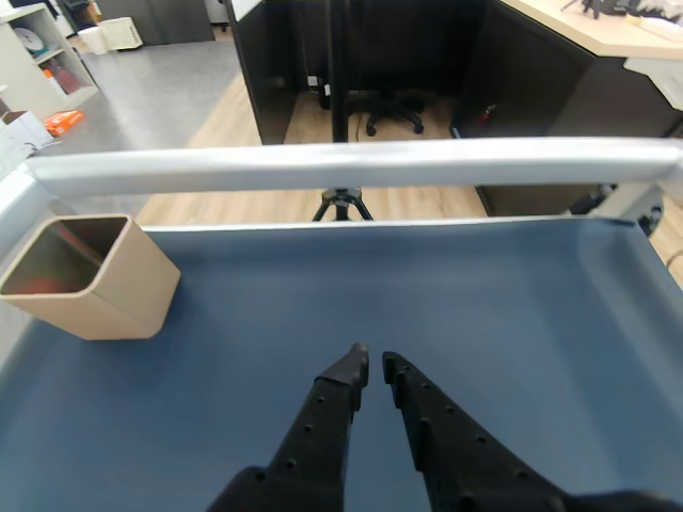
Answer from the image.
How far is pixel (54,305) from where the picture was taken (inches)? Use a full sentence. From where the picture was taken, pixel (54,305) is about 6.8 in away.
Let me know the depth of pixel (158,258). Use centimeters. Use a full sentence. Measured from the camera, pixel (158,258) is 22.9 cm away.
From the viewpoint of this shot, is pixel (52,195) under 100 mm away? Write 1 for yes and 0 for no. 0
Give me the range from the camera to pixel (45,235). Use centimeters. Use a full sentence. The camera is separated from pixel (45,235) by 20.1 cm.
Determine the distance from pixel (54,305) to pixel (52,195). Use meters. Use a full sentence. Pixel (54,305) and pixel (52,195) are 0.137 m apart.
